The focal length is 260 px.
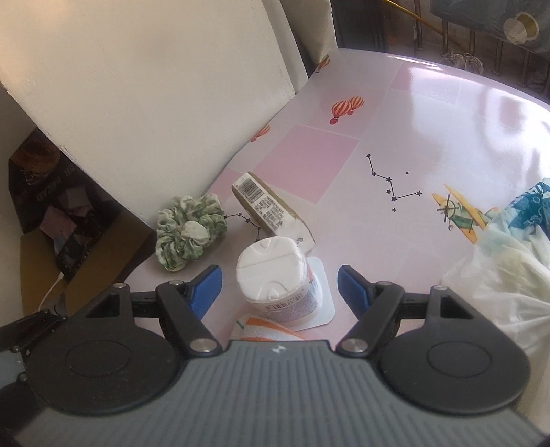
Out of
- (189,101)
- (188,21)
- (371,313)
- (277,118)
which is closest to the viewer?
(371,313)

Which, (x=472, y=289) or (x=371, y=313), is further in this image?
(x=472, y=289)

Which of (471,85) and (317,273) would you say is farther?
(471,85)

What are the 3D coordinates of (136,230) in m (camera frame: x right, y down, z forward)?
(-0.244, 0.035, 0.388)

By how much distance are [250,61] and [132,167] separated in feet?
0.623

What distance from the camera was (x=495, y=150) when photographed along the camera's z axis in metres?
0.205

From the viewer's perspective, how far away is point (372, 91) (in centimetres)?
31.0

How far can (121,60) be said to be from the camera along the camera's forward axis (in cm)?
17.2

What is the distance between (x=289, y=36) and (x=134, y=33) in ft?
0.730

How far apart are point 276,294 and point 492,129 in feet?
0.994

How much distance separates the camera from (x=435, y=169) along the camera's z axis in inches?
8.80

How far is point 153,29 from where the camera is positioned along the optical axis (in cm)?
17.8

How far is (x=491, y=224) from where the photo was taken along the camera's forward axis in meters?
0.155

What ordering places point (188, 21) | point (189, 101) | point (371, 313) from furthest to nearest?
point (189, 101)
point (188, 21)
point (371, 313)

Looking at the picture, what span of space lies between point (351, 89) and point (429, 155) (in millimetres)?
158

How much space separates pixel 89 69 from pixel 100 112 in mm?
45

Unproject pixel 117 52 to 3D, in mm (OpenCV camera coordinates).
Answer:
(-147, -143, 165)

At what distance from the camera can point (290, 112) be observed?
34.9 centimetres

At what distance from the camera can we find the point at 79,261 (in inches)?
16.77

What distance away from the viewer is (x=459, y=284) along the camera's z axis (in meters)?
0.134

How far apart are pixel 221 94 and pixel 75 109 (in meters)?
0.169

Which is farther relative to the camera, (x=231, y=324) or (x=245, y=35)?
(x=245, y=35)

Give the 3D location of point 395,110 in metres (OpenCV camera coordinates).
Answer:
(0.144, -0.124, 0.281)
